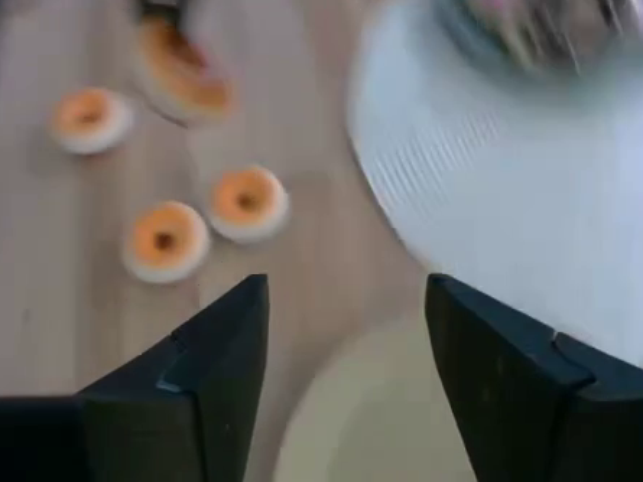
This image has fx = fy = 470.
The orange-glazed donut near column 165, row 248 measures 4.8 centimetres across.
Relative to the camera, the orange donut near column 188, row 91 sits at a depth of 16.3 centimetres.
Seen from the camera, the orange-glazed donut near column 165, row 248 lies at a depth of 26.6 centimetres.
